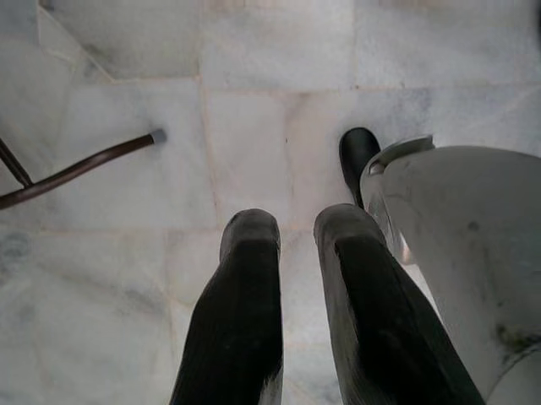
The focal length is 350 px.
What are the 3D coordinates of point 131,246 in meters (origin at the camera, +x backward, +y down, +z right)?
(-0.682, 0.087, -0.283)

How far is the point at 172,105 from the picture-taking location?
62.2 centimetres

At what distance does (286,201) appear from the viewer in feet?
2.055

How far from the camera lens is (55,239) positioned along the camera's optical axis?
0.700 meters

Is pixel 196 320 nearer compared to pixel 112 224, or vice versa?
pixel 196 320

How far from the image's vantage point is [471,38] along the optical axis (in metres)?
0.559

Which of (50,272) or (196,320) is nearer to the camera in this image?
(196,320)

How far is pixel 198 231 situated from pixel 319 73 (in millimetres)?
363

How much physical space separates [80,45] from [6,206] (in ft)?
1.052

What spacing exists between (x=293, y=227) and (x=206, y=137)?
22.9cm

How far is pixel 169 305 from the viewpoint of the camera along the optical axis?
2.278ft

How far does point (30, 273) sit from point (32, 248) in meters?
0.059

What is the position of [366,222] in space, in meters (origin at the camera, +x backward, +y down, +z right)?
(-0.085, 0.005, 0.023)

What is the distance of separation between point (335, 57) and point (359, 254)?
1.902ft

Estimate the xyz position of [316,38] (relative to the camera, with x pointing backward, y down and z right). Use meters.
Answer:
(-0.581, -0.280, 0.073)

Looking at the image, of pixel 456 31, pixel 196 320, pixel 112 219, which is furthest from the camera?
pixel 112 219

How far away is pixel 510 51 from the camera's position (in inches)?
21.93

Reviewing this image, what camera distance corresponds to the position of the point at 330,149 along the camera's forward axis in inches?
23.79

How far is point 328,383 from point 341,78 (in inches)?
22.78

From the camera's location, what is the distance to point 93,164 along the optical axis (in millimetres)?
550

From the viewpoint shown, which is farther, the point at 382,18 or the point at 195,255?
the point at 195,255

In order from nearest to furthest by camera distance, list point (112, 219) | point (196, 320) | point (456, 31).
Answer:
point (196, 320)
point (456, 31)
point (112, 219)

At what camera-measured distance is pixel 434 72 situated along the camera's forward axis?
22.48 inches
